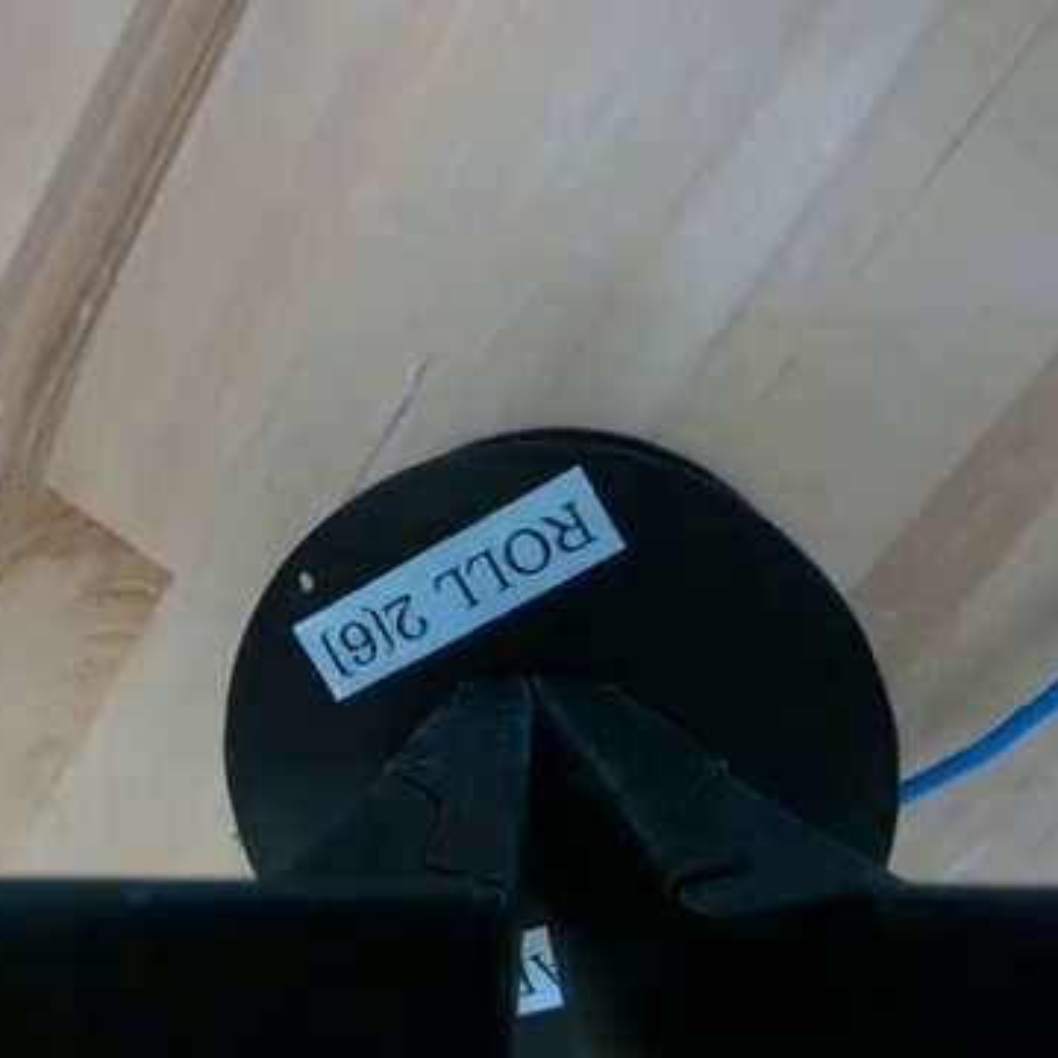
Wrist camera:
Operator: When the small black round disc located at (706,618) is dragged toward the photo's centre, which side of it leads, left or right?
(a) left
(b) right
Robot: a
Operator: If I drag the small black round disc located at (706,618) straight away from the small white label located at (542,539), which way does it move in the image, right or left?
(a) left
(b) right
Robot: b
